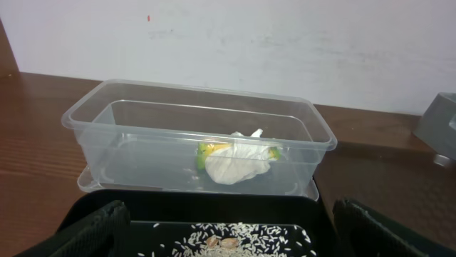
Which way is the black tray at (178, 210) from the fingertips, left or right, and how far?
Left by 2.3 inches
Advance the TCP 7 inches along its approach direction: would it remain short of the black tray? True or false?
False
